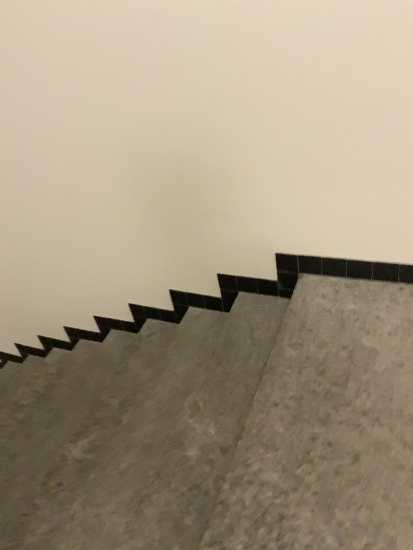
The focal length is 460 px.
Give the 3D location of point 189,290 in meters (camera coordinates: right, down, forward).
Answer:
(-0.08, 0.11, 2.35)

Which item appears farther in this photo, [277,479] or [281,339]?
[281,339]

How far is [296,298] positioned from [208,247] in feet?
1.61

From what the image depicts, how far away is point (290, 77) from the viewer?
1.50m

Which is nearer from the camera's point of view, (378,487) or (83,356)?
(378,487)

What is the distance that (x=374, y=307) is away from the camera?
175 centimetres

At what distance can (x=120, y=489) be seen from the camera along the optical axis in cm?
165

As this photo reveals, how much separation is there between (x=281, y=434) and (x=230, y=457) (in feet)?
0.59

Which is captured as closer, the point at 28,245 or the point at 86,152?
the point at 86,152

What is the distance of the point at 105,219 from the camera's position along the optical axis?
2.25m

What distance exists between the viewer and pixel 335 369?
1560 mm

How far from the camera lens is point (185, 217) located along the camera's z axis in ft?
6.75

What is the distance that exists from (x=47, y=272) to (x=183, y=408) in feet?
4.50

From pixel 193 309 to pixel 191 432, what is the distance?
0.82 meters

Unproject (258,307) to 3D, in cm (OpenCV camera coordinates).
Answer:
(23, 17, 204)

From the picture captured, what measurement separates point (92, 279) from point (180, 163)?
1.03 meters

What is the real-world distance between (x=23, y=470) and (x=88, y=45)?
6.23 feet

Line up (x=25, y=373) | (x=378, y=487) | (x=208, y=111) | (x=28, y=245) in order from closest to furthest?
(x=378, y=487)
(x=208, y=111)
(x=28, y=245)
(x=25, y=373)

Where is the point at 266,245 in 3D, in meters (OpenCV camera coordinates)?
(0.26, -0.10, 1.98)

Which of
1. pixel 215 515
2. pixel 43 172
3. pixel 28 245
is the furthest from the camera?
pixel 28 245

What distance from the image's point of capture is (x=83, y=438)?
2092 millimetres

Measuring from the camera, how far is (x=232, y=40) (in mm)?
1489

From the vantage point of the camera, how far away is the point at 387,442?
1.33 metres
